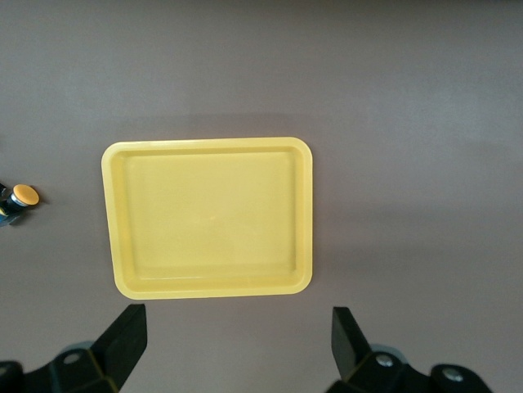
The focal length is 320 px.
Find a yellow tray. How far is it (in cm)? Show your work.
Location: (209, 216)
Opposite edges: (108, 221), (311, 215)
Size in pixels = √((311 - 108)² + (221 - 215)²) = 203 px
Actual size ≈ 33.2 cm
Distance = focal length × actual size / size in pixels = 320 × 33.2 / 203 = 52.3 cm
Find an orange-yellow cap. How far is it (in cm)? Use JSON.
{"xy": [26, 194], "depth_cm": 50.5}
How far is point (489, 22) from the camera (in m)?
0.503
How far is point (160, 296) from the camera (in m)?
0.545
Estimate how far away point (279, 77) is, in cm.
50.8
